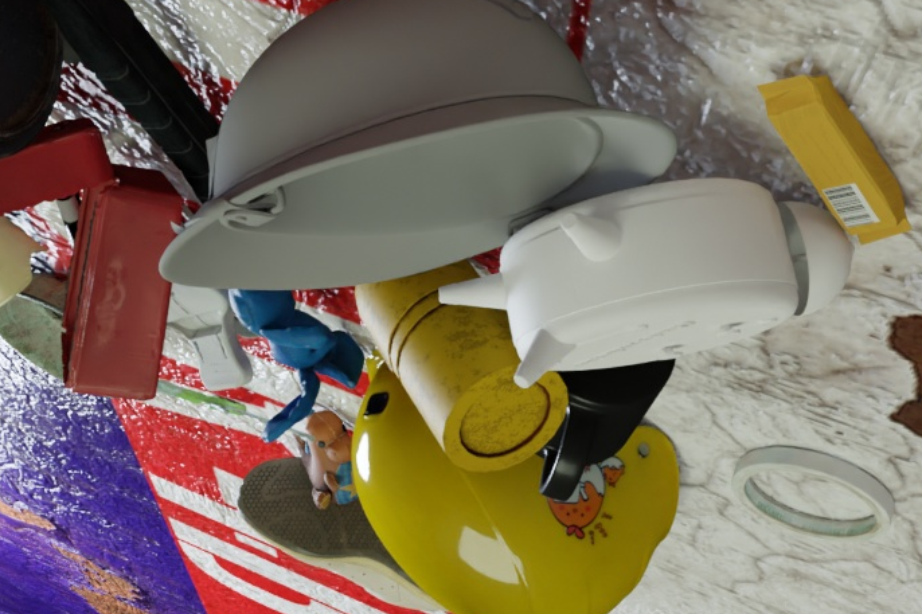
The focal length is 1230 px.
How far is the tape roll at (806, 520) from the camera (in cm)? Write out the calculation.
Edges: (735, 464), (893, 517)
Actual size across the line of sight ≈ 10.3 cm
Size in the image = √((893 - 735)² + (517 - 464)²) = 167 px
Depth = focal length × actual size / size in the image = 1230 × 10.3 / 167 = 75.9 cm
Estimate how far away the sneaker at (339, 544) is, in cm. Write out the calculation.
Edges: (248, 472), (440, 611)
Actual size across the line of sight ≈ 21.4 cm
Size in the image = √((440 - 248)² + (611 - 472)²) = 237 px
Depth = focal length × actual size / size in the image = 1230 × 21.4 / 237 = 111.1 cm
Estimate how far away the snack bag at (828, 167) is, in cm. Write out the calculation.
Edges: (786, 78), (891, 236)
Actual size across the line of sight ≈ 8.0 cm
Size in the image = √((891 - 786)² + (236 - 78)²) = 190 px
Depth = focal length × actual size / size in the image = 1230 × 8.0 / 190 = 51.8 cm
